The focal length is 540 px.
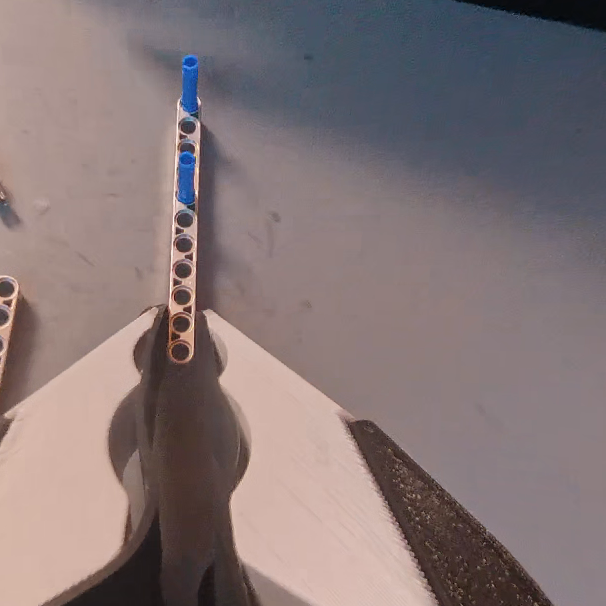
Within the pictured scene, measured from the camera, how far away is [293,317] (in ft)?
0.551

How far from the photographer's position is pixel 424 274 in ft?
0.626

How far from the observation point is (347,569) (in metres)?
0.069

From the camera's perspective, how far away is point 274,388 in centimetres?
10.4

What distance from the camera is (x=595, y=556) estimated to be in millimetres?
174

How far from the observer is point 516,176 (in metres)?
0.220

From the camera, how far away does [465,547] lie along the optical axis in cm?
7.6

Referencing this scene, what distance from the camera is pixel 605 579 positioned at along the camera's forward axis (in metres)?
0.172

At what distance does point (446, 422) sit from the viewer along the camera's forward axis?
0.174m
